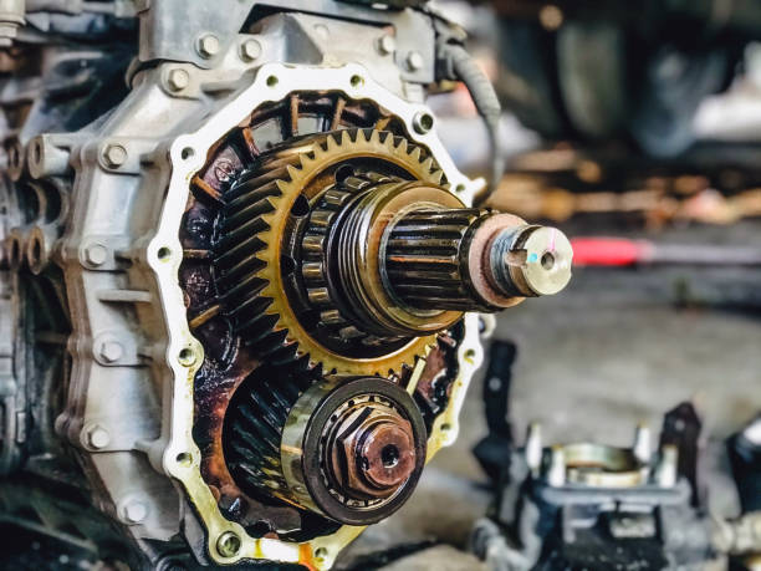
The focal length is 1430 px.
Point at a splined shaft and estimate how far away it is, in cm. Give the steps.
Pixel: (432, 258)
Edge pixels: (322, 253), (568, 265)
Span in pixels = √((568 - 322)² + (265 - 253)²) = 246 px
Actual span ≈ 14.1 cm
Depth = focal length × actual span / span in pixels = 1430 × 14.1 / 246 = 82.0 cm
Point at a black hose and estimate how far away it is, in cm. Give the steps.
Pixel: (480, 100)
Edge pixels: (454, 44), (501, 178)
Span in pixels = √((501 - 454)² + (178 - 44)²) = 142 px
Actual span ≈ 10.4 cm
Depth = focal length × actual span / span in pixels = 1430 × 10.4 / 142 = 104.7 cm
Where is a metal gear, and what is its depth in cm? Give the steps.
Pixel: (274, 222)
Edge pixels: (281, 361), (323, 134)
Span in pixels = √((323 - 281)² + (361 - 134)²) = 231 px
Actual span ≈ 13.8 cm
Depth = focal length × actual span / span in pixels = 1430 × 13.8 / 231 = 85.4 cm
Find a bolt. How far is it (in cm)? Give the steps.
Pixel: (374, 452)
Edge pixels: (368, 495), (382, 406)
Span in pixels = √((382 - 368)² + (495 - 406)²) = 90 px
Actual span ≈ 5.3 cm
Depth = focal length × actual span / span in pixels = 1430 × 5.3 / 90 = 84.2 cm
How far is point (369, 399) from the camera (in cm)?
86.1
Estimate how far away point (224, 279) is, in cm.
86.2
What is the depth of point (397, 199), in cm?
83.2
